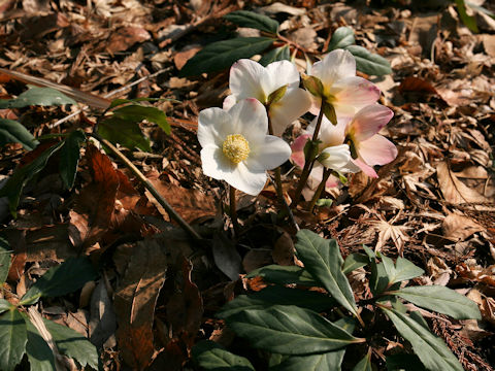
- What gripper opening do I need for the green leaf located at x=289, y=330?
- 0.033 m
- Do you know how wide the white flower located at x=239, y=145 is?
- 0.070 m
- Figure out the length of the white petal located at x=289, y=108.
- 0.042 m
